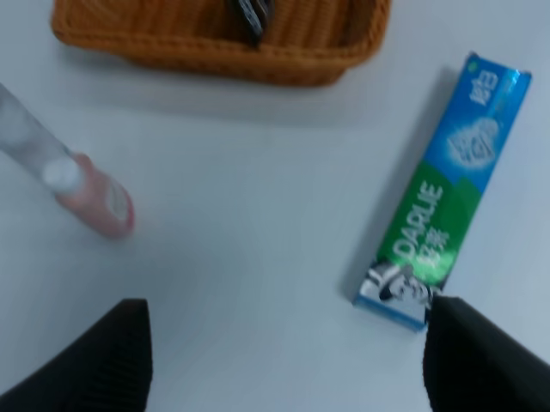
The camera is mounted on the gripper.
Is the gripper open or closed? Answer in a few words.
It is open.
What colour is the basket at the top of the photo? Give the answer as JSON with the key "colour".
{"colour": "brown"}
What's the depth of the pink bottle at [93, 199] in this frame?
~38.4 centimeters
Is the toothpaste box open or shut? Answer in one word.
Shut
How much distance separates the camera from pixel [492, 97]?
~43.5 centimeters
